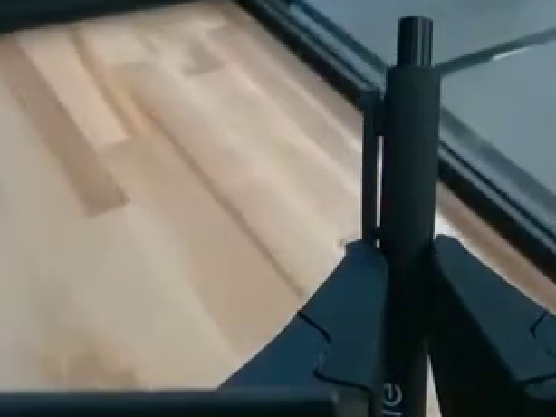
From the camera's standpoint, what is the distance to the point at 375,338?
7.0cm

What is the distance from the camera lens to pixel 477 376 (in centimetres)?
7.4

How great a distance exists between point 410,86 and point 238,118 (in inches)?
13.41

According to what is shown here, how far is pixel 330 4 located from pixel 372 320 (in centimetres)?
231.7

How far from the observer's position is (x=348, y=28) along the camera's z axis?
2.122 meters

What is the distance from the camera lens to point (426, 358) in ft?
0.323

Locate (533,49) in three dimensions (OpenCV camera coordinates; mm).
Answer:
(1036, -643, 2260)

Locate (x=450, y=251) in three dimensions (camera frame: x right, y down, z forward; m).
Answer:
(0.029, 0.007, 0.099)

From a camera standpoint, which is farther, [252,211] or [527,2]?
[527,2]

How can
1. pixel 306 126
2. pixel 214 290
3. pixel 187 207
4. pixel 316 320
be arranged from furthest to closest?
pixel 306 126
pixel 187 207
pixel 214 290
pixel 316 320

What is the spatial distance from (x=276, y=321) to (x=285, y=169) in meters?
0.118

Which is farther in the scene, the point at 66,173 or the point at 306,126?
the point at 306,126

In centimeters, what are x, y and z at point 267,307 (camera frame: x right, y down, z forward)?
(-0.5, 5.2, 32.1)

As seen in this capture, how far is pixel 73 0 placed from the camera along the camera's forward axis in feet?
1.614

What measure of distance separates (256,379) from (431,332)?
0.137 ft

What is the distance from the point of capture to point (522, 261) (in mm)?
359

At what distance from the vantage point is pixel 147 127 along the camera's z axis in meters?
0.413

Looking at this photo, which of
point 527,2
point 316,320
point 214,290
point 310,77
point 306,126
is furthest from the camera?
point 527,2

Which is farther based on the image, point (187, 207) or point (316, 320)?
point (187, 207)

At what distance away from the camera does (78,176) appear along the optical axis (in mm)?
375

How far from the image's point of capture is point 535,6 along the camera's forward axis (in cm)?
249.4

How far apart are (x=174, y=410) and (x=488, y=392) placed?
0.047 metres

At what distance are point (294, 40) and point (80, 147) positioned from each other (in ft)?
0.654
